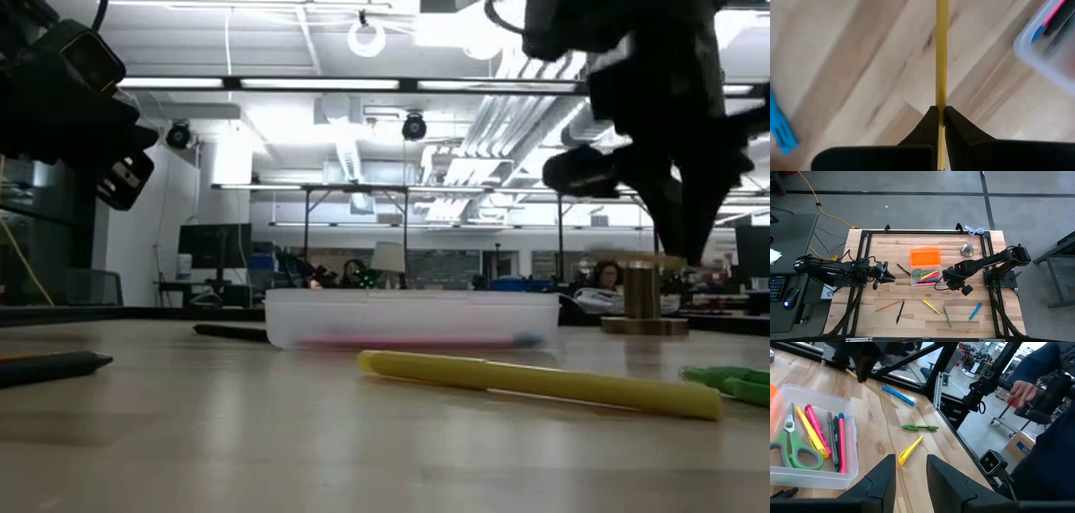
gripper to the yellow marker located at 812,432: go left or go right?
left

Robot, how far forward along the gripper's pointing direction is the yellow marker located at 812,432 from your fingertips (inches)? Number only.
7.4

